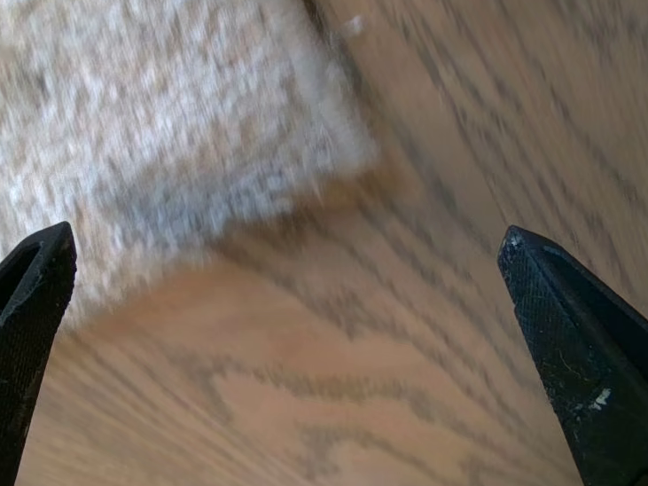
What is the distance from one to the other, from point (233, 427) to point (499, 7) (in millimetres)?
182

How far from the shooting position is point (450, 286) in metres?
0.20

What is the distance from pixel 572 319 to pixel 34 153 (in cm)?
11.8

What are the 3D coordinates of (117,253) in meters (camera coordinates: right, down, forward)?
(-0.055, 0.003, 0.152)

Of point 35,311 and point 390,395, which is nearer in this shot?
point 35,311

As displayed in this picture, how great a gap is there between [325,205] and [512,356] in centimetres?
11.7

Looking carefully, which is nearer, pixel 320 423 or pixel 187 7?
pixel 187 7

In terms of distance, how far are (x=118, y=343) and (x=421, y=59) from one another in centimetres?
13.1

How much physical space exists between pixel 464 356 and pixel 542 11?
133 mm

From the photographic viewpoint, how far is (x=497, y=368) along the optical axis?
245 mm

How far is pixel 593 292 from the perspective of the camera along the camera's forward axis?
10.5 cm

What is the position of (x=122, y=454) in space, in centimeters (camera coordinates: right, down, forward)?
(-8.7, 9.3, 24.1)

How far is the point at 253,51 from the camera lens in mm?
125

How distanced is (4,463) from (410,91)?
122mm

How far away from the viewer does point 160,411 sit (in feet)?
0.73

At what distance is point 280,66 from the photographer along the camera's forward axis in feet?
0.42

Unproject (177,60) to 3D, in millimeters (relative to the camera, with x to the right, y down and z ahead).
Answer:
(-31, -39, 123)

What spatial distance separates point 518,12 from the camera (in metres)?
0.14

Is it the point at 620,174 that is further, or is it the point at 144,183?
the point at 620,174

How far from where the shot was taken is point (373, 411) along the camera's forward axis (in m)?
0.25

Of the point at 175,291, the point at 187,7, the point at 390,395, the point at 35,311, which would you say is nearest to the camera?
the point at 35,311

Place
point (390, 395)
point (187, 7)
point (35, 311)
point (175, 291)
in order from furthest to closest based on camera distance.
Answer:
1. point (390, 395)
2. point (175, 291)
3. point (187, 7)
4. point (35, 311)

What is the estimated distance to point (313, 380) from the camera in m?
0.23
